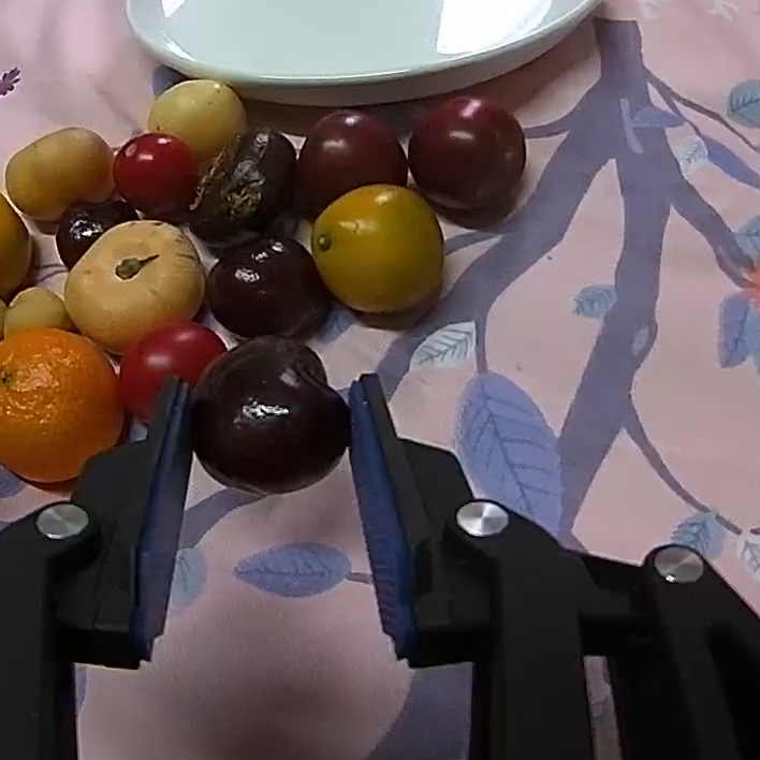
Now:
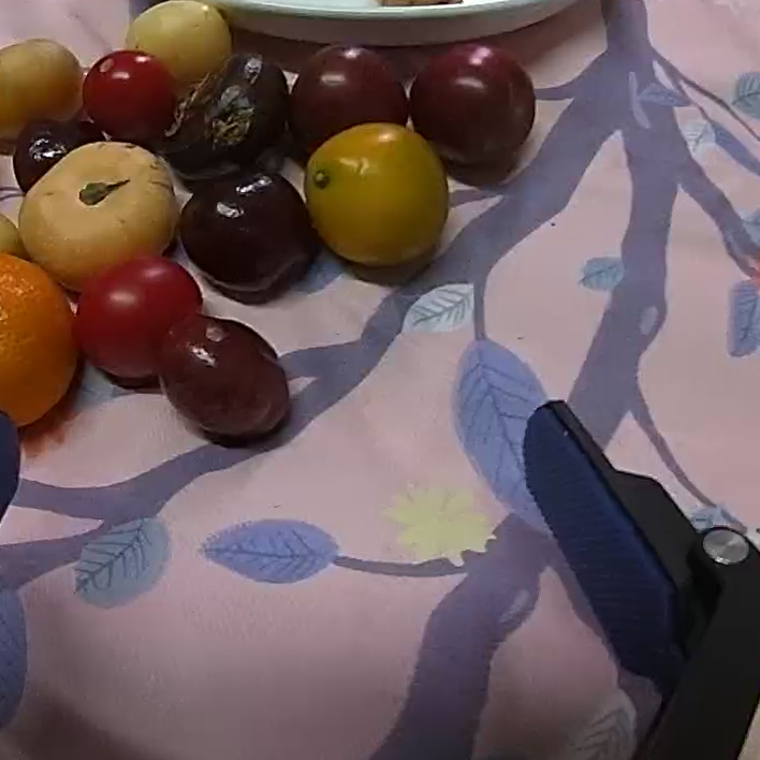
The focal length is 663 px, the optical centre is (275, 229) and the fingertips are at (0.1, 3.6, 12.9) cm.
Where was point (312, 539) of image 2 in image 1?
[329, 558]
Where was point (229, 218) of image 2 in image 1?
[247, 283]
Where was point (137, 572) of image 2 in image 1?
[179, 595]
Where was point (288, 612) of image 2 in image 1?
[307, 622]
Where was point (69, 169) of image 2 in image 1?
[105, 247]
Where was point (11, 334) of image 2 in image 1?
[63, 398]
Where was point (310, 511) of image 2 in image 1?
[327, 534]
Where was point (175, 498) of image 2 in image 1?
[211, 530]
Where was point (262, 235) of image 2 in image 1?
[278, 296]
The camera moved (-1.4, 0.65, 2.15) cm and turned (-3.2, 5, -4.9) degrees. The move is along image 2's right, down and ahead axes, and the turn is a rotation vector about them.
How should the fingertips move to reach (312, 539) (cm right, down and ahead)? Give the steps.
Same point in image 1: (329, 558)
Lens distortion: large, but it has little effect on this depth
With the camera's turn undone = (329, 558) rotated by (3.2, -5, 4.9) degrees = (244, 513)
Parallax in x = 244 − 312 = -68 px
Pixels from centre = 244 − 275 = -31 px
Depth = (focal length × move right − pixels from centre × move ahead) ÷ parallax = (663 × (-1.4) − (-31) × 2.15) ÷ (-68) = (-928.2 − (-66.65)) ÷ (-68) = -861.55 ÷ (-68) = 12.7 cm
Right of the camera ≈ 0.8 cm
Down from the camera ≈ 6.4 cm
Offset = (right, down, depth) − fingertips = (0.8, 6.4, 12.7) − (0.1, 3.6, 12.9) = (0.7, 2.8, -0.2) cm
Is that point where the fingertips would close? no
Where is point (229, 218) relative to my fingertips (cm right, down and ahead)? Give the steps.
Same point in image 1: (247, 283)
Lens distortion: small
With the camera's turn undone = (247, 283) rotated by (3.2, -5, 4.9) degrees = (186, 241)
Parallax in x = 186 − 229 = -43 px
Pixels from centre = 186 − 275 = -89 px
Depth = (focal length × move right − pixels from centre × move ahead) ÷ parallax = (663 × (-1.4) − (-89) × 2.15) ÷ (-43) = (-928.2 − (-191.35)) ÷ (-43) = -736.85 ÷ (-43) = 17.1 cm
Right of the camera = (x − centre x) × depth ÷ focal length = (229 − 275) × 17.1 ÷ 663 = -1.2 cm
Down from the camera = (y − centre y) × depth ÷ focal length = (218 − 229) × 17.1 ÷ 663 = -0.3 cm
Offset = (right, down, depth) − fingertips = (-1.2, -0.3, 17.1) − (0.1, 3.6, 12.9) = (-1.3, -3.9, 4.2) cm
Is that point where the fingertips would close? no
